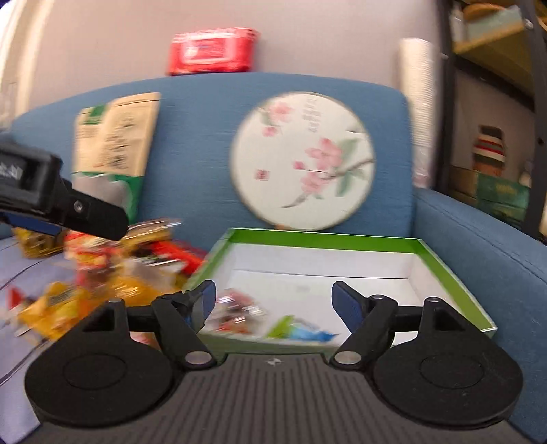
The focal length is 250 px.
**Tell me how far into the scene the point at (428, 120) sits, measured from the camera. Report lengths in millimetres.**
approximately 386 mm

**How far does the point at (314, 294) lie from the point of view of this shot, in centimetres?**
approximately 32.4 cm

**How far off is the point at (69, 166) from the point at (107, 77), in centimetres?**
approximately 24.4 cm

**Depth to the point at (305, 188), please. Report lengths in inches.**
approximately 14.0 in

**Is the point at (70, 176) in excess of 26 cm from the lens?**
yes

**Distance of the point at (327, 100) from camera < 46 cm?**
yes

